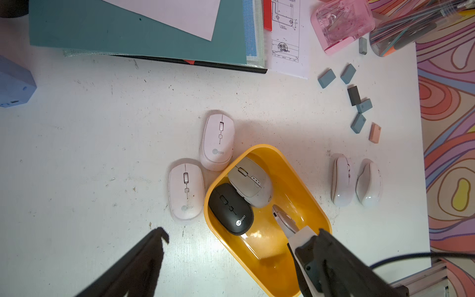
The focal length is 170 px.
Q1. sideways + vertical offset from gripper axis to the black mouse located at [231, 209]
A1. Shift 1.1 centimeters left and 14.3 centimeters down.

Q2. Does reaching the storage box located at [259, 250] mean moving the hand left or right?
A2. Easy: right.

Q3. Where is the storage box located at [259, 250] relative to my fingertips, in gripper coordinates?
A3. It's 4.5 centimeters right, 24.4 centimeters down and 15.1 centimeters forward.

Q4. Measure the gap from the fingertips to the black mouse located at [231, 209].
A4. 21.2 centimeters away.

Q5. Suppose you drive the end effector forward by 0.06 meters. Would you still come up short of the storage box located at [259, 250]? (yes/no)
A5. yes

